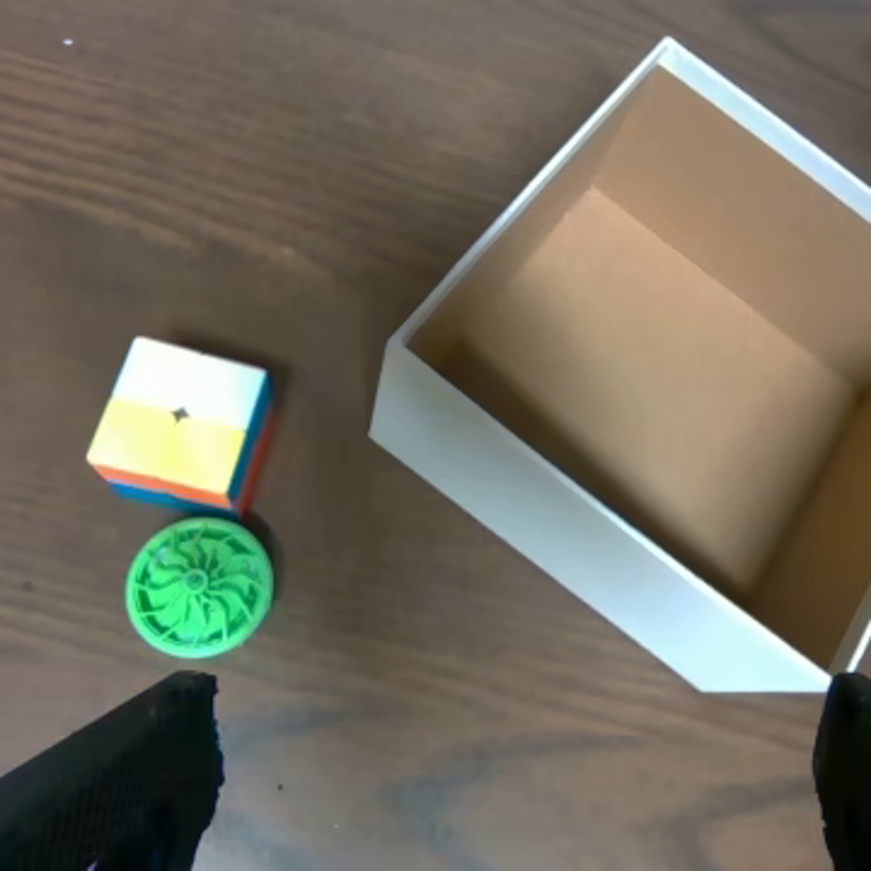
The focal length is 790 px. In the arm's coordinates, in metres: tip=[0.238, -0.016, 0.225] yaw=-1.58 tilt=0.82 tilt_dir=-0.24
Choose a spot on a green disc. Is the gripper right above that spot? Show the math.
Green disc: pixel (202, 572)
Spot straight below the gripper: (361, 710)
Offset right in the image: about -0.063 m
Offset up in the image: about 0.048 m
Image right, in the arm's axes = (cos(yaw), sin(yaw)) = (cos(-1.58), sin(-1.58)) = (-0.009, -1.000)
Image up, in the arm's axes = (-sin(yaw), cos(yaw)) = (1.000, -0.009)
Move = offset right * image right + offset up * image up = -0.063 * (-0.009, -1.000) + 0.048 * (1.000, -0.009) = (0.049, 0.063) m
Target = tip + move = (0.238, -0.016) + (0.049, 0.063) = (0.287, 0.047) m
Distance to move = sqrt(0.049^2 + 0.063^2) = 0.080 m
Lined up (within 0.02 m)? 0.080 >= 0.02, so no
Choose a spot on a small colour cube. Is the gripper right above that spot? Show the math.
Small colour cube: pixel (175, 448)
Spot straight below the gripper: (361, 710)
Offset right in the image: about -0.074 m
Offset up in the image: about 0.087 m
Image right, in the arm's axes = (cos(yaw), sin(yaw)) = (cos(-1.58), sin(-1.58)) = (-0.009, -1.000)
Image up, in the arm's axes = (-sin(yaw), cos(yaw)) = (1.000, -0.009)
Move = offset right * image right + offset up * image up = -0.074 * (-0.009, -1.000) + 0.087 * (1.000, -0.009) = (0.088, 0.073) m
Target = tip + move = (0.238, -0.016) + (0.088, 0.073) = (0.326, 0.057) m
Distance to move = sqrt(0.088^2 + 0.073^2) = 0.114 m
Lined up (within 0.02 m)? 0.114 >= 0.02, so no
